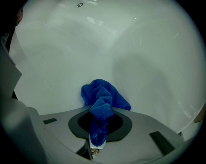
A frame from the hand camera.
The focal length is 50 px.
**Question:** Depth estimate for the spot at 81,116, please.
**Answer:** 0.062 m

